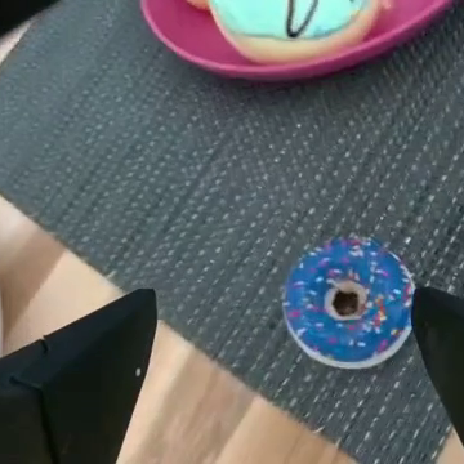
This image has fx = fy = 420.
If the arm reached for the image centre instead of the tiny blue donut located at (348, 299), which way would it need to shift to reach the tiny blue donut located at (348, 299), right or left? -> right
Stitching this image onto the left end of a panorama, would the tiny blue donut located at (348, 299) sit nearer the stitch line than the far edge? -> yes
